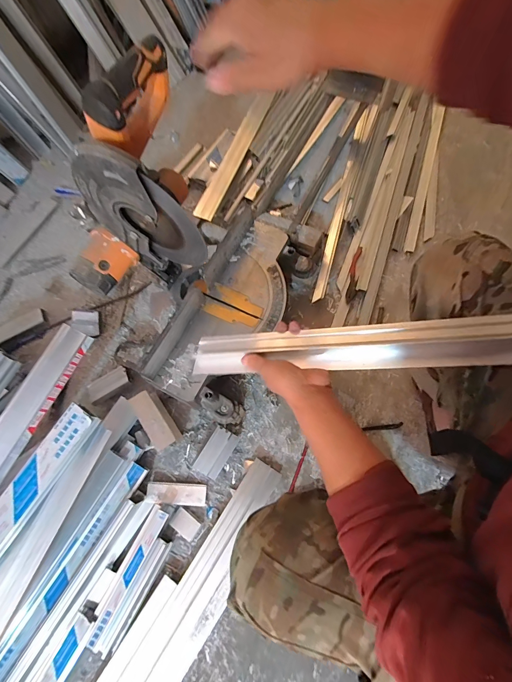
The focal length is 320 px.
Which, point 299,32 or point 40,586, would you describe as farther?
point 40,586

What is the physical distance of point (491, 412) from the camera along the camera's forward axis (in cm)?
43.1

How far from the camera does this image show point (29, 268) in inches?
39.88

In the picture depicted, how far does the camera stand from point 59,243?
1.04m

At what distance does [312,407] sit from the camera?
15.43 inches

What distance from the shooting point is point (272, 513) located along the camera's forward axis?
363 mm

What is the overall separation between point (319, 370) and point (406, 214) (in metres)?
0.75

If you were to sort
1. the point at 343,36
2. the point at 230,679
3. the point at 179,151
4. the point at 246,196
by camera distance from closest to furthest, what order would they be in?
the point at 343,36 < the point at 230,679 < the point at 246,196 < the point at 179,151

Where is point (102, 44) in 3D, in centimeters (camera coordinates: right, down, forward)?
(-49.4, -95.4, 103.6)

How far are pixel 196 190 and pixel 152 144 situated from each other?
11.64 inches

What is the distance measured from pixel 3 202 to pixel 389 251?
1277 millimetres

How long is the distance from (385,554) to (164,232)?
1.850 ft

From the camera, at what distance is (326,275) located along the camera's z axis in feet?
3.07

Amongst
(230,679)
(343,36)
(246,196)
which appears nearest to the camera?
(343,36)

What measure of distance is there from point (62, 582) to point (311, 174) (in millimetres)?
1263

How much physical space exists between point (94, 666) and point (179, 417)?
0.52m

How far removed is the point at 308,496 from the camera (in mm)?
407

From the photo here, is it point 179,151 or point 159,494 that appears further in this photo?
point 179,151

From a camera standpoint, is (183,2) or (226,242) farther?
(183,2)

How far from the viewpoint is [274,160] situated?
1072 mm

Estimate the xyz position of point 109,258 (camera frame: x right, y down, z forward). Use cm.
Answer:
(-31.1, -17.5, 68.2)

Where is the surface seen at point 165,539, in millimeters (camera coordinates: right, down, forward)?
(-203, 444, 718)

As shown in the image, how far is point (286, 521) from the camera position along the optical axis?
357 millimetres
